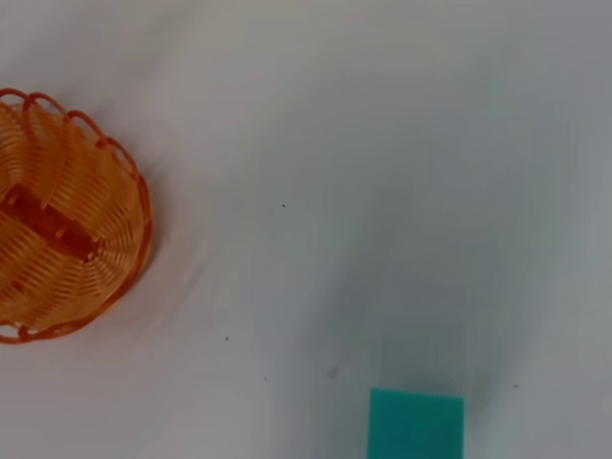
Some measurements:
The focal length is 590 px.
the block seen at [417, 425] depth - 27.1 centimeters
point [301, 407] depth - 32.3 centimeters
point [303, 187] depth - 34.0 centimeters
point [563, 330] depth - 31.2 centimeters
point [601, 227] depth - 31.8 centimeters
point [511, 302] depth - 31.7 centimeters
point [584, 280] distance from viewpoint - 31.5 centimeters
